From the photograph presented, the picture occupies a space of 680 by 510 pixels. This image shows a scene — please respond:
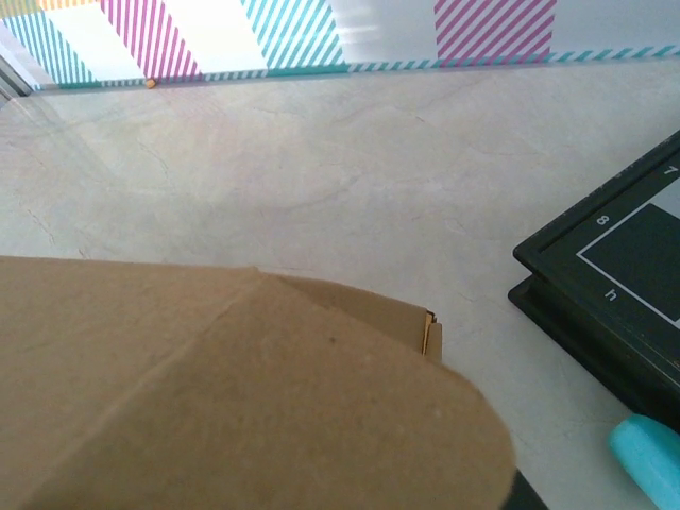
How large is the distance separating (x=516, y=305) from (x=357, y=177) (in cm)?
13.7

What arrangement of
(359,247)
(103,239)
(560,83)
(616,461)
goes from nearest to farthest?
(616,461), (359,247), (560,83), (103,239)

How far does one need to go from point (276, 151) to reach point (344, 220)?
0.10 metres

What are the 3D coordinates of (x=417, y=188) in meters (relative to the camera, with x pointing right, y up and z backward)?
(0.053, 0.044, -0.271)

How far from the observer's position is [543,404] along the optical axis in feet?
0.59

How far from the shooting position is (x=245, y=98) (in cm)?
39.1

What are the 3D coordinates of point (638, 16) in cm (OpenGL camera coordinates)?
(21.0, 16.6, -28.7)

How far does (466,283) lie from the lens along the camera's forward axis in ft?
0.73

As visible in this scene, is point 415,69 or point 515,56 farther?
point 415,69

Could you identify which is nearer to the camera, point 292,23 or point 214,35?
point 292,23

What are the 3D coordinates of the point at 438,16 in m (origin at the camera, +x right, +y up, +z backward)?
(0.082, 0.192, -0.331)

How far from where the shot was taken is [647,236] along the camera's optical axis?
16.8 centimetres

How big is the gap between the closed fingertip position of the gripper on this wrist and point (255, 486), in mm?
37

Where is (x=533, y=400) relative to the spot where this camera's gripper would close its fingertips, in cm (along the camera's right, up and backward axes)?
(8.6, -2.8, -9.0)

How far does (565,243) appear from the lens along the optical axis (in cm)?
17.6

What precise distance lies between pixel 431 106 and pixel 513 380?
0.685ft

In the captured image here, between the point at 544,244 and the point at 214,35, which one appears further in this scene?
the point at 214,35

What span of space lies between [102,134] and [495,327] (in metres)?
0.43

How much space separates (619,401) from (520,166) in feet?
0.47

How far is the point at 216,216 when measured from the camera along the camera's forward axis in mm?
309

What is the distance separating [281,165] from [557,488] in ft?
0.86

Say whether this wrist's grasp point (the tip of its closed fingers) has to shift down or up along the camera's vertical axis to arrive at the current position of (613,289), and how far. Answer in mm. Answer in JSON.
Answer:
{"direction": "up", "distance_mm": 22}

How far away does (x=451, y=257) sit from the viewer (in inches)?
9.26

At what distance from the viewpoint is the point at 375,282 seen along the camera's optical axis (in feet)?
0.79

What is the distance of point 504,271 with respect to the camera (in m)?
0.22

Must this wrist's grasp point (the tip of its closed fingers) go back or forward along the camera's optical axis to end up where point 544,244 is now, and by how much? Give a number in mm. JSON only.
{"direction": "forward", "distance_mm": 86}

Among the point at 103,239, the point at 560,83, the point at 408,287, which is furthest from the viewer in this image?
the point at 103,239
